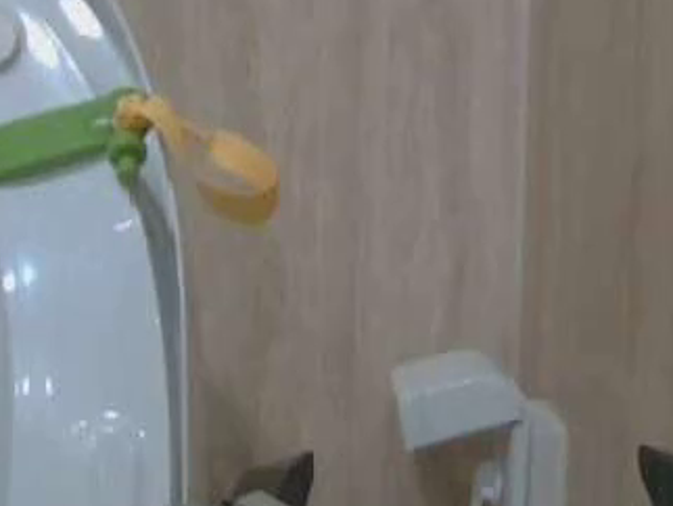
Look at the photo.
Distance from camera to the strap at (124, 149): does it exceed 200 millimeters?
yes
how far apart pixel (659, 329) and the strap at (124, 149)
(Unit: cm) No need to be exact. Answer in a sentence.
The real-world distance between pixel (659, 329) and the strap at (124, 149) is approximately 36 centimeters.
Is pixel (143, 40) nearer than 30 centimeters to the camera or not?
no
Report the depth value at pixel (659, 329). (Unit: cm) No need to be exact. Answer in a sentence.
From the lens, pixel (659, 329) is about 46 centimeters away.
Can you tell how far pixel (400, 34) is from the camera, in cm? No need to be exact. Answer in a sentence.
The z-distance from the camera to pixel (400, 34) is 69 centimeters.
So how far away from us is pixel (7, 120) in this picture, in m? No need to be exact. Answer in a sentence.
Pixel (7, 120) has a depth from the camera of 0.41 meters.
